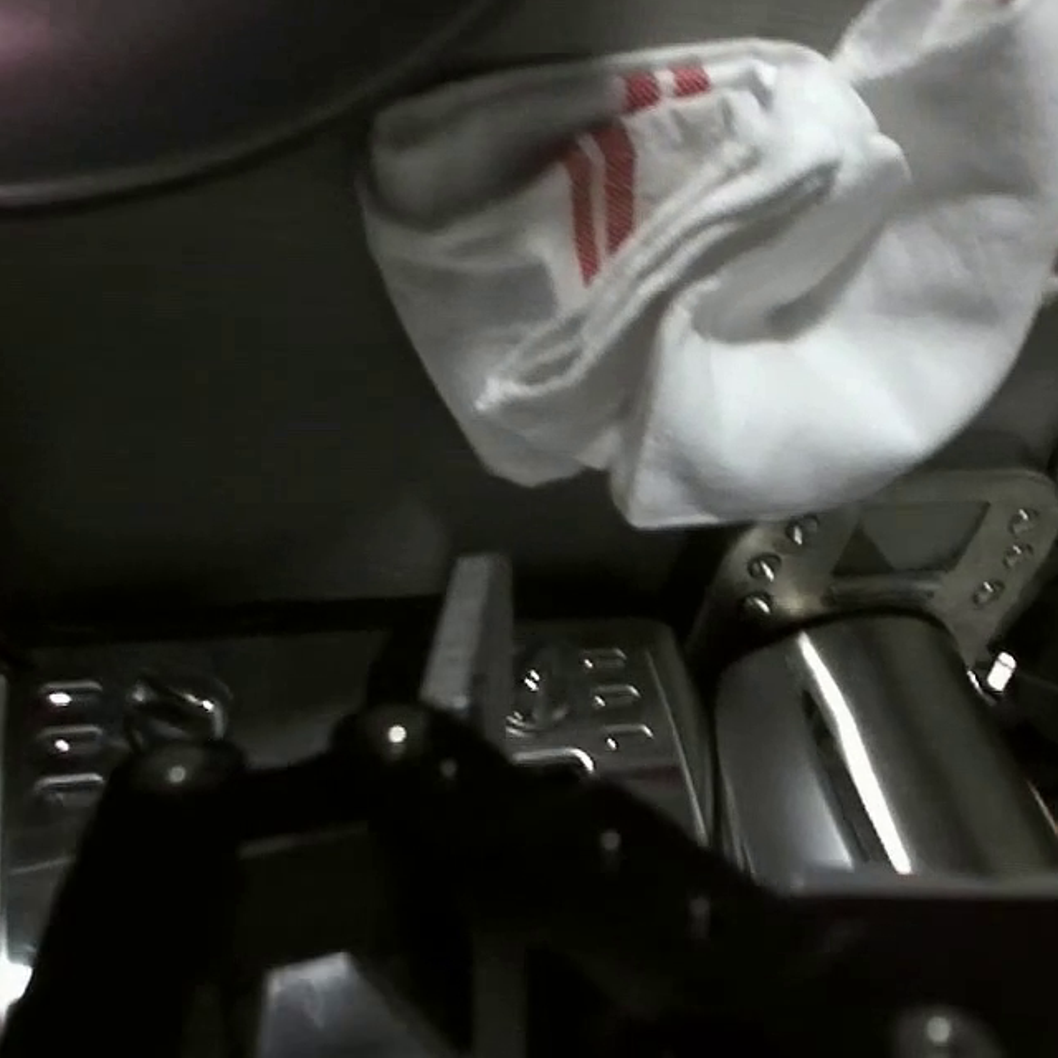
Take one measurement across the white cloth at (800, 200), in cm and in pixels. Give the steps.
True size ≈ 13.6 cm
Edges: (738, 42), (907, 469)
Apparent size = √((907 − 738)² + (469 − 42)²) = 459 px
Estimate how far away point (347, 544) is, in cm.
43.8
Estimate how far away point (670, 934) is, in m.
0.09
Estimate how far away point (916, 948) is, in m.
0.09
